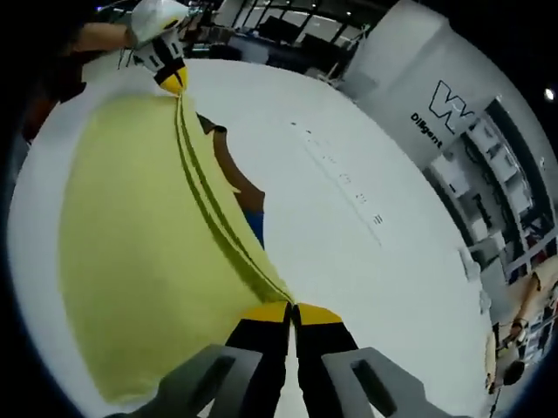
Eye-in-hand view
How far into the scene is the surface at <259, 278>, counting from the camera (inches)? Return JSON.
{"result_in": 5}
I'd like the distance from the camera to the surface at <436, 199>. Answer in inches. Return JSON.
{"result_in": 21}
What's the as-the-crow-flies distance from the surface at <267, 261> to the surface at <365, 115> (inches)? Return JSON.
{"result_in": 33}
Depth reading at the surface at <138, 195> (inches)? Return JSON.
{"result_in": 5}
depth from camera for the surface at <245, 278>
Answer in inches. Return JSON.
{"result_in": 5}
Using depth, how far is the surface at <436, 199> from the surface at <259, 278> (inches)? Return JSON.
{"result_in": 29}
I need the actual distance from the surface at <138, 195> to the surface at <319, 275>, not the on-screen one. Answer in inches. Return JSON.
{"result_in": 7}
